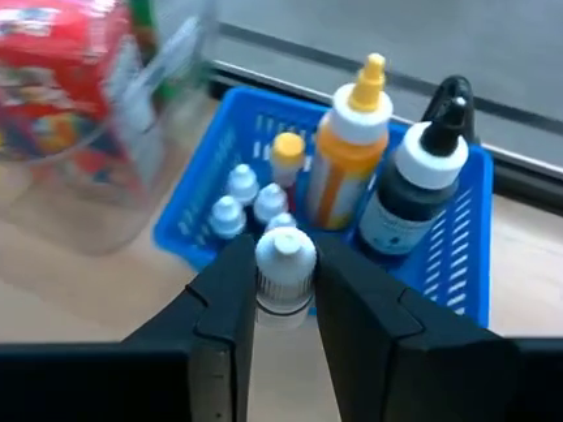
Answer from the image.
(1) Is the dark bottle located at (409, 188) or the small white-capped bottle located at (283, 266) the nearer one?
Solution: The small white-capped bottle
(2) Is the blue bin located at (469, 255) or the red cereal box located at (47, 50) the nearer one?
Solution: The red cereal box
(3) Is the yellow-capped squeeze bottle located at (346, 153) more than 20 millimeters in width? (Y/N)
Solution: Y
